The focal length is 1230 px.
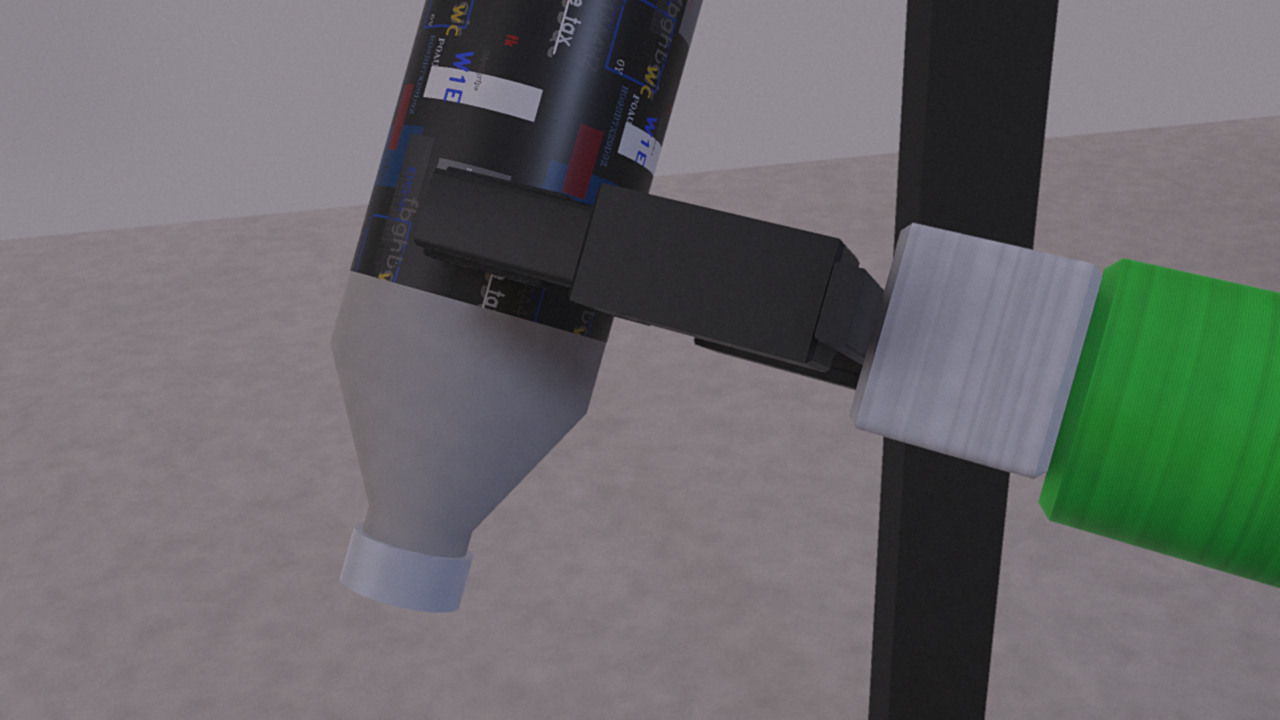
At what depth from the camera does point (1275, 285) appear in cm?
316.9

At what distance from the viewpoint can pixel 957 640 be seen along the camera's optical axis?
1.281 m

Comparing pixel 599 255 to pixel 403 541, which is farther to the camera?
pixel 403 541

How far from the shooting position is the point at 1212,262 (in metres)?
3.337

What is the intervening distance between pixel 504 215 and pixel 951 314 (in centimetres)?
9.2

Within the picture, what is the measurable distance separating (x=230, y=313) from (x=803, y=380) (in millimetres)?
1524

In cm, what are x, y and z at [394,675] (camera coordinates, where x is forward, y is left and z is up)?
(185.2, 36.8, -47.3)

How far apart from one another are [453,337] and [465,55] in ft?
0.206

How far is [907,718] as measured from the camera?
4.292 ft

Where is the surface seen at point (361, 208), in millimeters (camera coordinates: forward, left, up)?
(4053, 914, 497)

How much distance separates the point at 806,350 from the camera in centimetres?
22.1

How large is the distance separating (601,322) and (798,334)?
0.260ft

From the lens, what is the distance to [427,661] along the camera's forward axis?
1880 mm

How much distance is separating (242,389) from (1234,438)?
108.89 inches

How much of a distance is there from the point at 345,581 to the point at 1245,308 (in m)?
0.204

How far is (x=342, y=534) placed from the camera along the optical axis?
2220 millimetres

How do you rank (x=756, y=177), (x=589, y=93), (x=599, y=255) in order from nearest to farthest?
(x=599, y=255)
(x=589, y=93)
(x=756, y=177)

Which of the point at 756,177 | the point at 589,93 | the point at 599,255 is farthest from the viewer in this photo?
the point at 756,177

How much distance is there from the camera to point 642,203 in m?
0.233

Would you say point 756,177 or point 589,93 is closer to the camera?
point 589,93

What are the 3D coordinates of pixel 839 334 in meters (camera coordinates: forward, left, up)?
(0.215, -0.035, 0.004)

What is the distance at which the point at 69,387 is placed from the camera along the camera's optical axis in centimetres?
283.9
